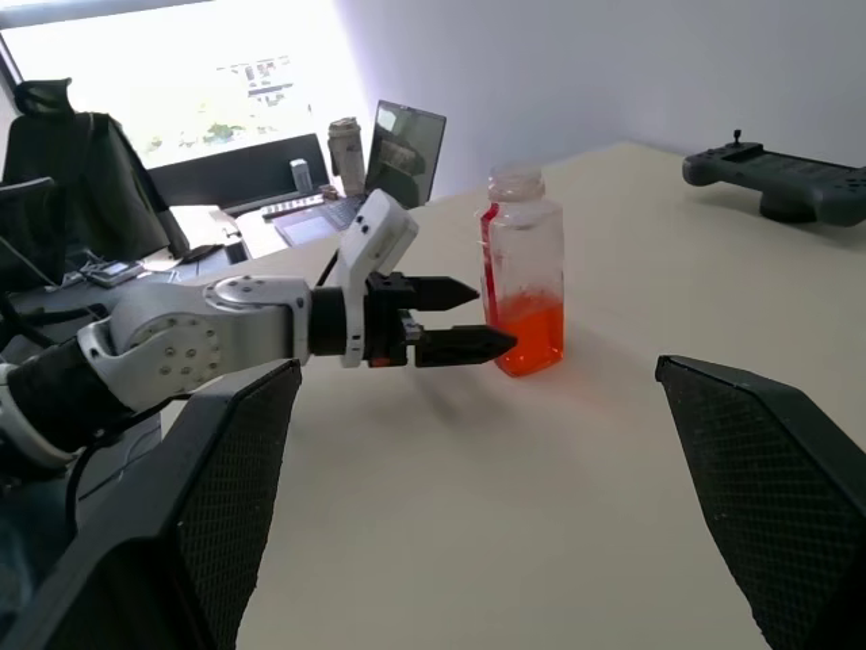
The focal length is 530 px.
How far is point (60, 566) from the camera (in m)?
0.053
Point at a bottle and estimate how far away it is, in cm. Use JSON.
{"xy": [520, 271], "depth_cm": 37.6}
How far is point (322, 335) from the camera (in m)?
0.369
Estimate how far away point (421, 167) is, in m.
1.070
